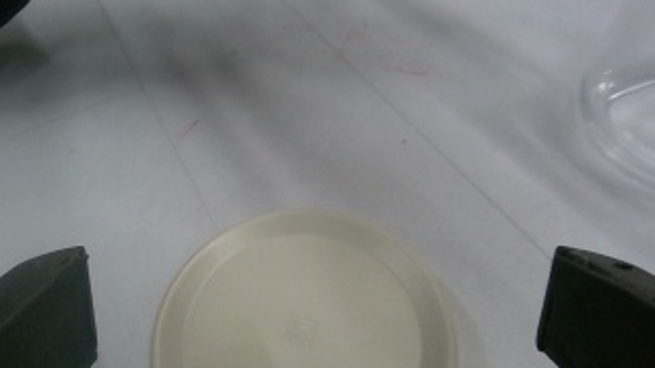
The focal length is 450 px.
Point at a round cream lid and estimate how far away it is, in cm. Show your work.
Location: (304, 342)
Endpoints: (153, 347), (457, 347)
Span in the image = 457 - 153 = 304 px
Physical span ≈ 7.9 cm
Depth = focal length · physical span / span in the image = 450 · 7.9 / 304 = 11.7 cm
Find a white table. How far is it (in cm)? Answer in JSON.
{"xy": [292, 120], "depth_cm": 19.3}
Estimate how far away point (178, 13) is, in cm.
24.9
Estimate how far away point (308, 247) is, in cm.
13.4
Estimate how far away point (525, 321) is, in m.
0.133
